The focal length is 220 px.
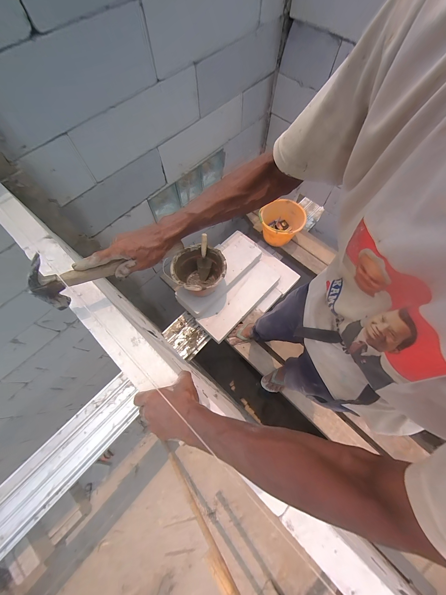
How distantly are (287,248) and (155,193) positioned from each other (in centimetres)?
96.8

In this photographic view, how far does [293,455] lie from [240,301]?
3.656ft

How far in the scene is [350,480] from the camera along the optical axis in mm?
223

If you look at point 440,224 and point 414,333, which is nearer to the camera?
point 440,224

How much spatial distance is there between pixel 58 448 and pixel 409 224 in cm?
161.8

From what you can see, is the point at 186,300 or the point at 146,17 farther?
the point at 186,300

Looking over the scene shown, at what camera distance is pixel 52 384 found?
152.1cm

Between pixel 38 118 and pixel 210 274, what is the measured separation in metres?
0.897

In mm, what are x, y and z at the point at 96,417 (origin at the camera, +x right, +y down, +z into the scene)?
(-690, 652, 1188)

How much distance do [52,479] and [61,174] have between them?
1.396 meters

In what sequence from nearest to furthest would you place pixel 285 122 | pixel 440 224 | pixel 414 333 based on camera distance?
pixel 440 224
pixel 414 333
pixel 285 122

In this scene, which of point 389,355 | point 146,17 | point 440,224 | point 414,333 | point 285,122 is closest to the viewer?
point 440,224

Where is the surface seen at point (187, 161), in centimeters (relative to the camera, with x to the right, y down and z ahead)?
(-19.1, -73.0, 117.1)

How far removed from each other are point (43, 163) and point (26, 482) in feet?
4.727

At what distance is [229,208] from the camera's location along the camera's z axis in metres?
0.398

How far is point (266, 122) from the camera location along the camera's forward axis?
1.450 meters

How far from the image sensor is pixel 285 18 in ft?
3.395

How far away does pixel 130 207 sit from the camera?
113.3 cm

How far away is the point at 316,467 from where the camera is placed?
239mm

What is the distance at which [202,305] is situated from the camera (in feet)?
4.189

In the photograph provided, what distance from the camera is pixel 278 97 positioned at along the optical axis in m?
1.357

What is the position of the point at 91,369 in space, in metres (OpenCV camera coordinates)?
(-1.057, 0.579, 1.747)

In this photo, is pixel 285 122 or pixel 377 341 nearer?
pixel 377 341
